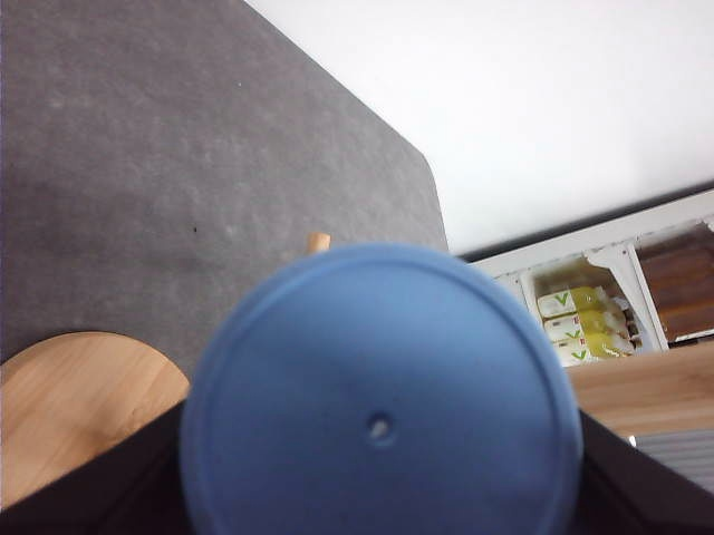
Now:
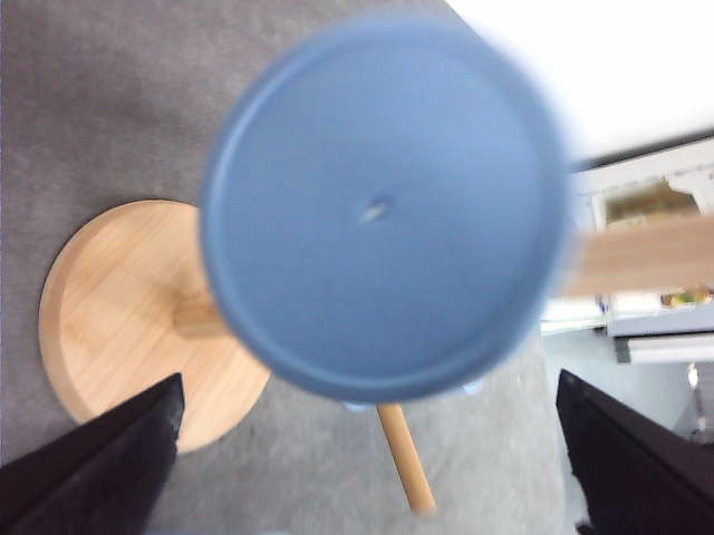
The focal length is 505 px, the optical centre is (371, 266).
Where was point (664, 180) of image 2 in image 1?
[583, 256]
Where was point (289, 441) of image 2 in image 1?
out of view
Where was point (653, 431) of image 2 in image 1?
on the gripper
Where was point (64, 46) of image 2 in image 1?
out of view
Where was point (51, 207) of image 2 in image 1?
out of view
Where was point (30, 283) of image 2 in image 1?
out of view
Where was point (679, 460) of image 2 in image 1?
on the gripper
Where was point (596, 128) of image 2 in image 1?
[516, 213]
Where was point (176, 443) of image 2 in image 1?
on the gripper
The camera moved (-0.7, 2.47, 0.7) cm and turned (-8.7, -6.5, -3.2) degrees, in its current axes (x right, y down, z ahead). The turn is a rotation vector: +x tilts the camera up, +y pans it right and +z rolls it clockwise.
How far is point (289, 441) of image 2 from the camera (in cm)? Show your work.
In image 1: out of view, so can't triangulate
Depth ≈ 37.5 cm
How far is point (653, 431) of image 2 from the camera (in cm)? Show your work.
In image 1: it moves with the camera, so can't triangulate
Depth ≈ 9.6 cm
